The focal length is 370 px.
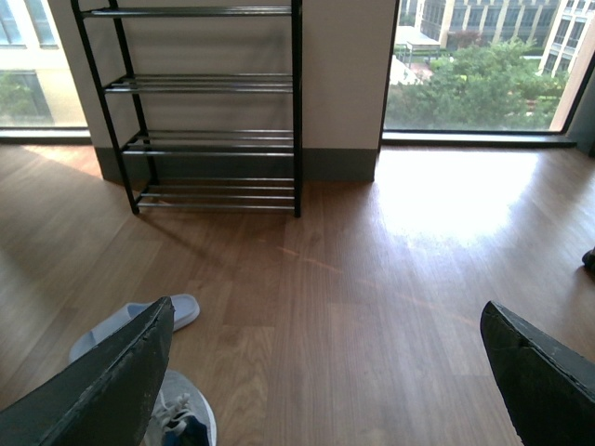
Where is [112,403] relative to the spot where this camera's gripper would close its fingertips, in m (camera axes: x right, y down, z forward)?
(-0.044, 0.011, -0.030)

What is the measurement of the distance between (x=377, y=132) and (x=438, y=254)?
1.446ft

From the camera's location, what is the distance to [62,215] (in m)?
1.118

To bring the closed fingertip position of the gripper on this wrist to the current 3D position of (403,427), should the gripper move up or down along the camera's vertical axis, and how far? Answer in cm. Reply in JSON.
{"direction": "down", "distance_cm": 29.5}

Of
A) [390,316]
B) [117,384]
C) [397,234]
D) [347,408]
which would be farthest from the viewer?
[397,234]

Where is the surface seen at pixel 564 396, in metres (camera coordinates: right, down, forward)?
(0.052, 0.033, 0.072)

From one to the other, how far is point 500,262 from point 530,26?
3.382ft

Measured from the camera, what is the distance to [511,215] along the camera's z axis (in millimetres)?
1105

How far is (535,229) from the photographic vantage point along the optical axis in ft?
3.415

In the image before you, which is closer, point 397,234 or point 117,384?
point 117,384

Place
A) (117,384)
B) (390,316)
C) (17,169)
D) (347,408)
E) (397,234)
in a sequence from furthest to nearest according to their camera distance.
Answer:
(17,169)
(397,234)
(390,316)
(347,408)
(117,384)

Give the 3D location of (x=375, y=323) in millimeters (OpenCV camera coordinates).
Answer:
(158, 197, 756)

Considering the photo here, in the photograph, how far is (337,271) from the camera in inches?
35.04

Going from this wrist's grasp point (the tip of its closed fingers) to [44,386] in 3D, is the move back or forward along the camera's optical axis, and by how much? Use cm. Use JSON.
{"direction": "back", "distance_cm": 3.5}

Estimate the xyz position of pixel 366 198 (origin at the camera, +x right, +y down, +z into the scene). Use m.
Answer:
(0.224, -0.095, 1.202)

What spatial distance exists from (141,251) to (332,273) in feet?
1.631

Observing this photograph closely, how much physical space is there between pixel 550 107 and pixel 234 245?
1.442m

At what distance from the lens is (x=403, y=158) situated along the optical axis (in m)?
1.476

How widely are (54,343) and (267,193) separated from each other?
72.0 cm

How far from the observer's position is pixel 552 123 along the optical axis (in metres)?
1.560

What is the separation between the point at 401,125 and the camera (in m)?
1.611

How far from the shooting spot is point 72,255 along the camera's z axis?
95.0 centimetres

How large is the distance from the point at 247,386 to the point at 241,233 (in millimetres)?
475

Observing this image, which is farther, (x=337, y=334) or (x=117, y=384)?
(x=337, y=334)

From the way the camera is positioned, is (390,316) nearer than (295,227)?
Yes

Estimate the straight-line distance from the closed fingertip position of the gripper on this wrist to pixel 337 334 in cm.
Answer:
66.5

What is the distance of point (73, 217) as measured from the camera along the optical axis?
3.632ft
